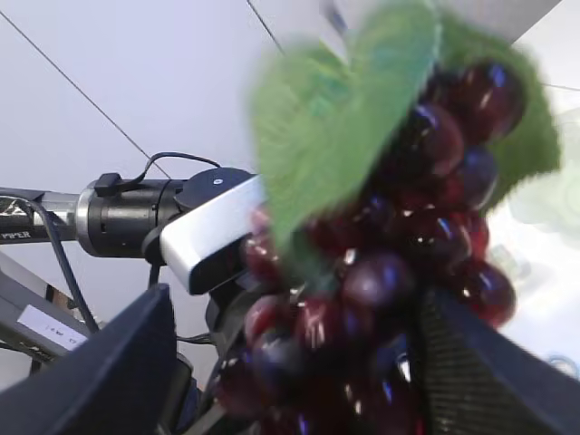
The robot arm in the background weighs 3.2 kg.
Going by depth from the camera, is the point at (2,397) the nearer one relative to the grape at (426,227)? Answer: Yes
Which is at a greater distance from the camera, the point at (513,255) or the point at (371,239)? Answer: point at (513,255)
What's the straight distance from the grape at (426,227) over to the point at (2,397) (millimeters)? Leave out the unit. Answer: 92
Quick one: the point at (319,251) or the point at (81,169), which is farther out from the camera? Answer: point at (81,169)
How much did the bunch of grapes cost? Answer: The photo can't tell.
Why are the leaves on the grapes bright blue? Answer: They're green, not blue.
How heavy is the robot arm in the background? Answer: The robot arm weighs 3.2 kg.
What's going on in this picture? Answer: A bunch of dark red grapes with green leaves is seen up close from a gripper, with a robot arm behind it against a pale surface.
